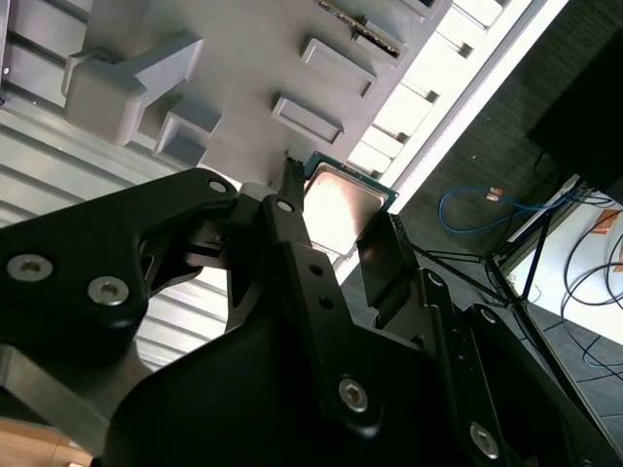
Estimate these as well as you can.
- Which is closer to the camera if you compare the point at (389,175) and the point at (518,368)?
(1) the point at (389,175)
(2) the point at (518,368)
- (2)
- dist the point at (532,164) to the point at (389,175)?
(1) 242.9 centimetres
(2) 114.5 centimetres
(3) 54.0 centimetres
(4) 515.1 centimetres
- (2)
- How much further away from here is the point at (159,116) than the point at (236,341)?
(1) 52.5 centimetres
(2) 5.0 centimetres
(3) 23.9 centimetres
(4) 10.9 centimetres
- (3)
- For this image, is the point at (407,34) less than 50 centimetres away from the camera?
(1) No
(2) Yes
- (2)
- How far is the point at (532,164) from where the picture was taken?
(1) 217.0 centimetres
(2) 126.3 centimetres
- (2)
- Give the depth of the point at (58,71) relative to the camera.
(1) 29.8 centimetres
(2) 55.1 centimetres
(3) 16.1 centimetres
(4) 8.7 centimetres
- (1)
